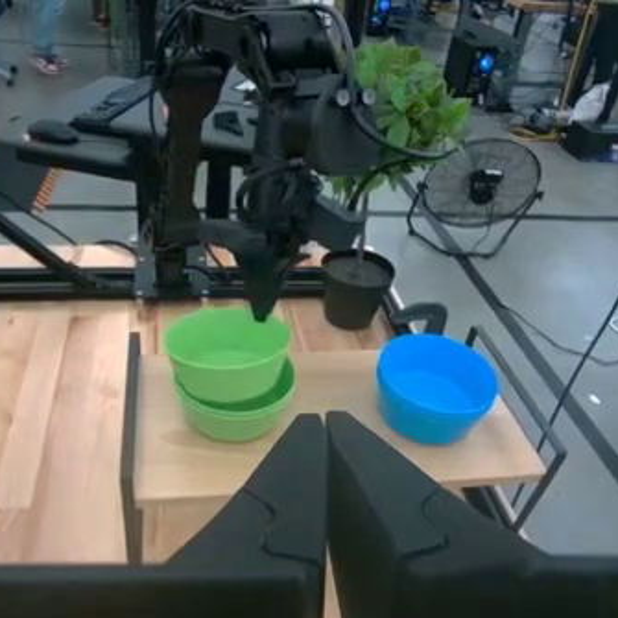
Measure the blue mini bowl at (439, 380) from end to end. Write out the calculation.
Physical size ≈ 11.4 cm
Edge pixels: (380, 389), (499, 389)
Size in the image = 499 - 380 = 119 px
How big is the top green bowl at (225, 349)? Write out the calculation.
Physical size ≈ 11.4 cm
Edge pixels: (168, 356), (286, 356)
Size in the image = 286 - 168 = 118 px
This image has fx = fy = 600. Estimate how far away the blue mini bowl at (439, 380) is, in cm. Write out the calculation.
Distance = focal length * physical size / size in the image = 600 * 11.4 / 119 = 57.5 cm
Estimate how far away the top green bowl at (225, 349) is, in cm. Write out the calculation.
Distance = focal length * physical size / size in the image = 600 * 11.4 / 118 = 58.0 cm
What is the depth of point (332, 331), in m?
0.970
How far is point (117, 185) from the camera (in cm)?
322.6
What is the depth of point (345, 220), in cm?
53.7
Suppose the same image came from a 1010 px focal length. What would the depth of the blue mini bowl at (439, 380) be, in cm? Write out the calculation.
Distance = focal length * physical size / size in the image = 1010 * 11.4 / 119 = 96.8 cm
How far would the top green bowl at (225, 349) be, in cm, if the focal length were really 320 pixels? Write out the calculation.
Distance = focal length * physical size / size in the image = 320 * 11.4 / 118 = 30.9 cm
